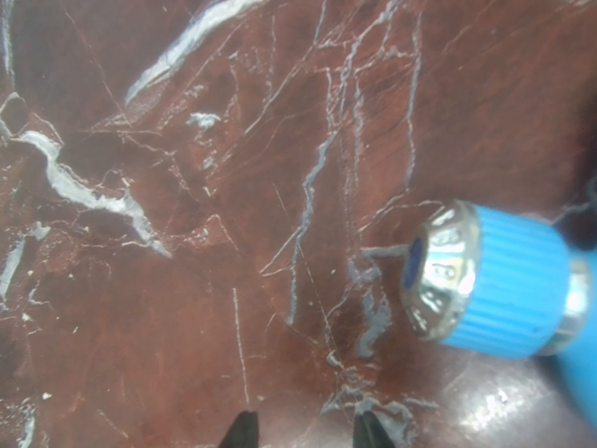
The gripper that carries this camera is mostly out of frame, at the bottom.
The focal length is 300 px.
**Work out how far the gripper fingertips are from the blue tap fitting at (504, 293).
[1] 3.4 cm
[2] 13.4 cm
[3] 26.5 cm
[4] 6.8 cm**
4

